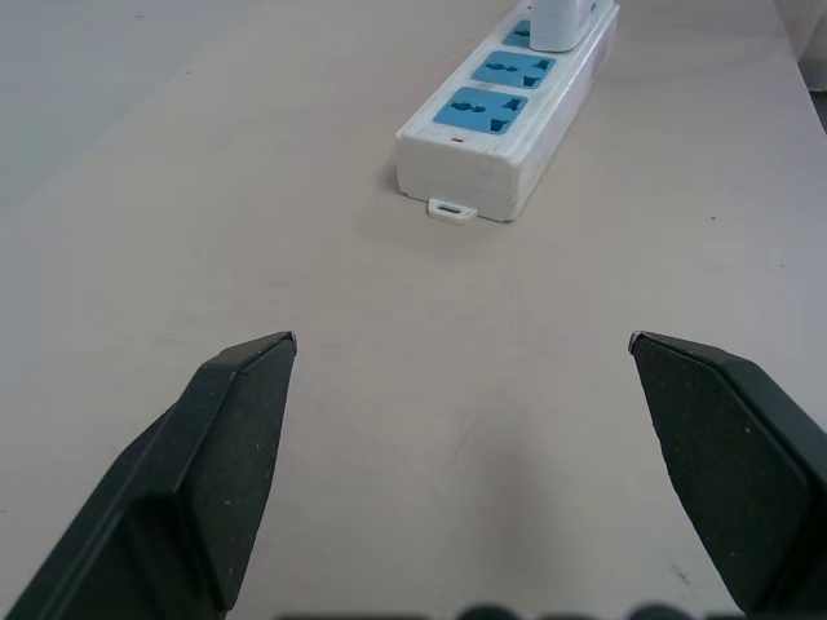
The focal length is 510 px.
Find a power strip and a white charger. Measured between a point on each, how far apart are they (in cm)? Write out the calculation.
Power strip: pixel (505, 114), depth ≈ 21.4 cm
White charger: pixel (564, 21), depth ≈ 23.2 cm
Gap across the image ≈ 5.9 cm
Depth gap = 23.2 - 21.4 = 1.8 cm
Distance = √(gap across the image² + depth gap²) = √(5.9² + 1.8²) = 6.2 cm
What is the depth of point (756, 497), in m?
0.07
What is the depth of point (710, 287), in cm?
19.2
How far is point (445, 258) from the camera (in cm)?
21.2
